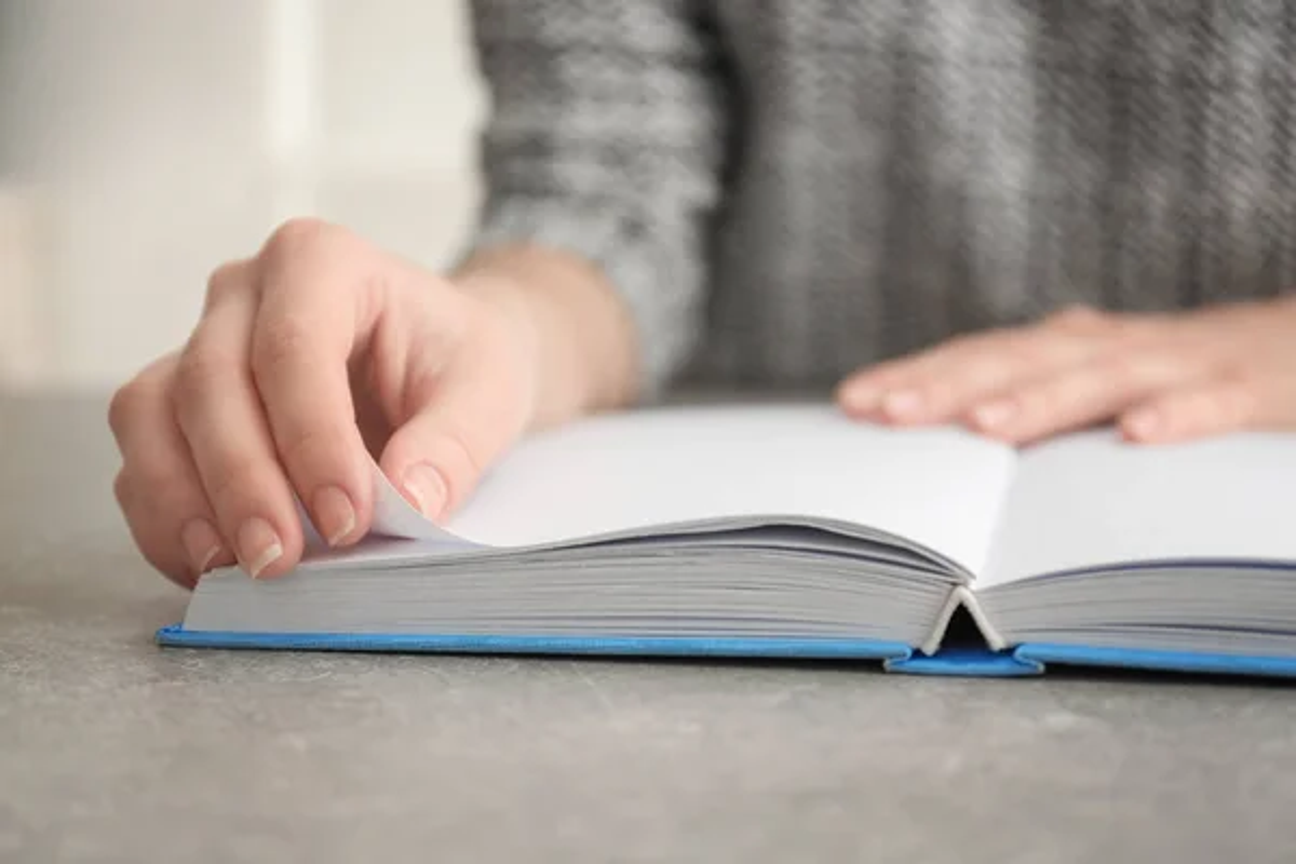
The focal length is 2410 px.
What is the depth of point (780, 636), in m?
0.419
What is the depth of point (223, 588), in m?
0.433
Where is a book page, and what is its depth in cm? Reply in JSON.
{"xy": [744, 476], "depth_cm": 47.5}
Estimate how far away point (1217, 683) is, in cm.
40.9
